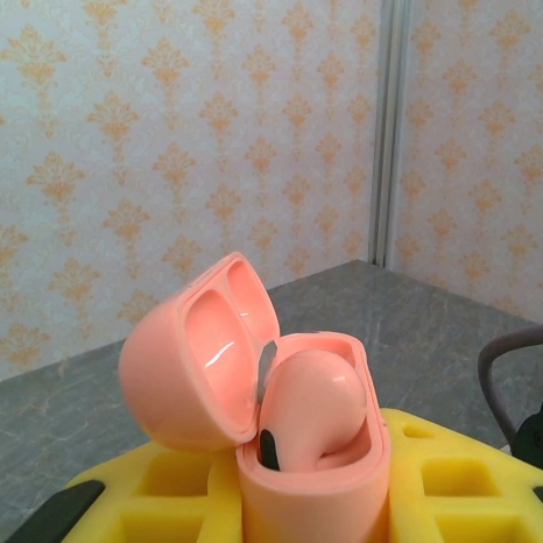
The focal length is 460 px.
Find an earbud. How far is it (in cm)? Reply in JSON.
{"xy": [312, 411], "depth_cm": 6.0}
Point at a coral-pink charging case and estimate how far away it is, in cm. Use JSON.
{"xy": [191, 355], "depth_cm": 5.2}
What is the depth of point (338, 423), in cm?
6.0
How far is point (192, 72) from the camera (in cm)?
58.3
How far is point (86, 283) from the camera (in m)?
0.56
